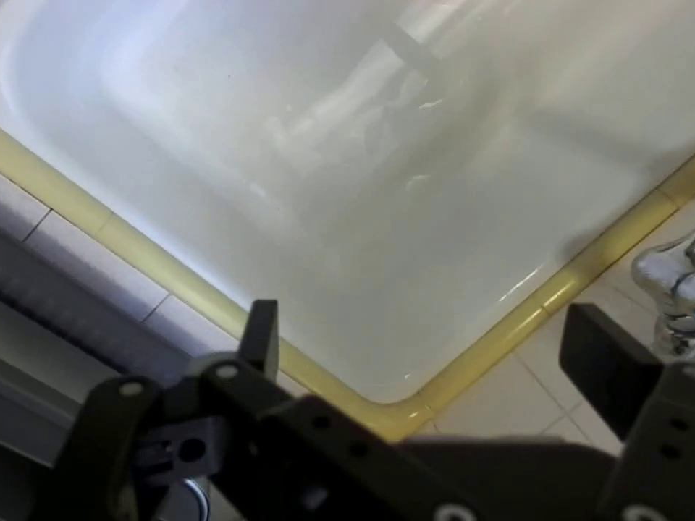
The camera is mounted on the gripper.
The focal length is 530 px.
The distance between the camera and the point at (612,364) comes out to 5 inches.
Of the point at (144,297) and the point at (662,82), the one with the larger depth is the point at (662,82).
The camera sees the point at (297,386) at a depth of 20 inches.
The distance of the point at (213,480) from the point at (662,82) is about 24 inches.
